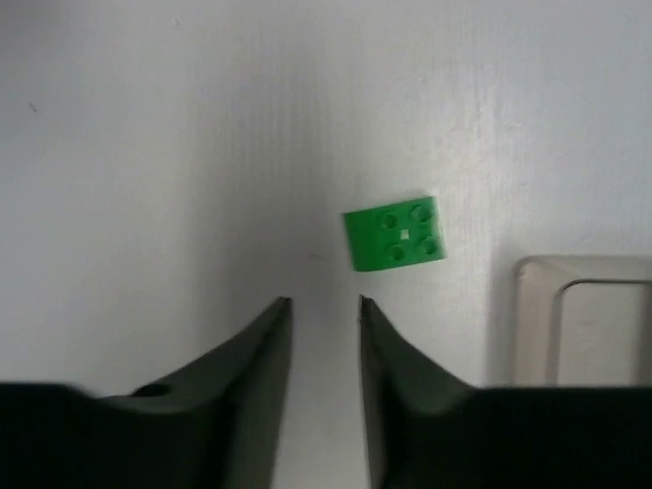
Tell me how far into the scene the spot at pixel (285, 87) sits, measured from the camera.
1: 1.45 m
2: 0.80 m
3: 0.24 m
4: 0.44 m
3
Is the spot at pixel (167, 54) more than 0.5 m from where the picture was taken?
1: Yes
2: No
2
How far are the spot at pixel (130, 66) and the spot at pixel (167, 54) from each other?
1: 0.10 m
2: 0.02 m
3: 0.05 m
2
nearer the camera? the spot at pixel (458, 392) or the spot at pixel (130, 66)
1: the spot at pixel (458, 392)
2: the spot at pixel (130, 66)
1
